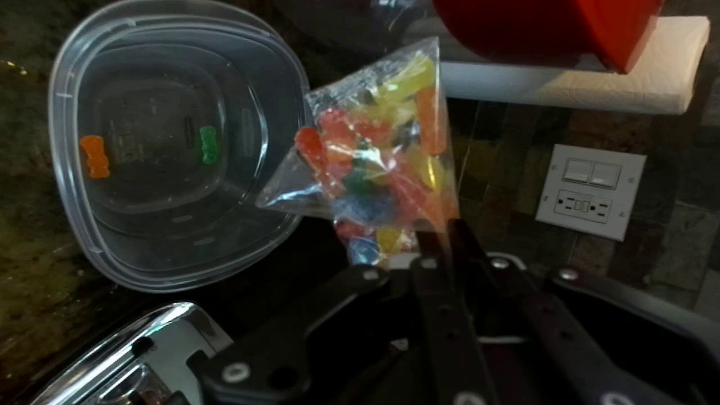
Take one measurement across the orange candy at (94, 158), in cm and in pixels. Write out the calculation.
Actual size: about 2.9 cm
Opposite edges: (89, 136), (100, 178)
Apparent size = sqrt((100 - 89)^2 + (178 - 136)^2) = 43 px
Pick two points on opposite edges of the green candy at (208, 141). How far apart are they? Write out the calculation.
Actual size: about 3.0 cm
Opposite edges: (207, 126), (211, 163)
Apparent size = sqrt((211 - 207)^2 + (163 - 126)^2) = 37 px
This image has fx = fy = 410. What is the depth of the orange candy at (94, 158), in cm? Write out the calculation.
Depth = focal length * actual size / apparent size = 410 * 2.9 / 43 = 27.7 cm
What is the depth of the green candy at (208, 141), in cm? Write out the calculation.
Depth = focal length * actual size / apparent size = 410 * 3.0 / 37 = 33.2 cm
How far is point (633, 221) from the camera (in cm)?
53.5
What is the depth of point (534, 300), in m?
0.102
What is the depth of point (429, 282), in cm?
11.7
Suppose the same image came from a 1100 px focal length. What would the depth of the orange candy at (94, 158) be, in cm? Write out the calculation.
Depth = focal length * actual size / apparent size = 1100 * 2.9 / 43 = 74.2 cm
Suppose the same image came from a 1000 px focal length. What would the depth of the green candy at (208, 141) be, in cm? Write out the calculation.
Depth = focal length * actual size / apparent size = 1000 * 3.0 / 37 = 81.1 cm
